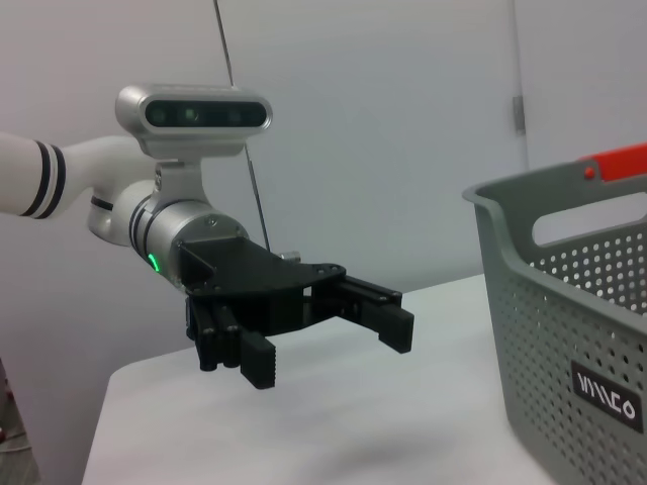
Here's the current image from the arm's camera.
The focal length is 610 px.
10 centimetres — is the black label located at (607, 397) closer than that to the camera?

no

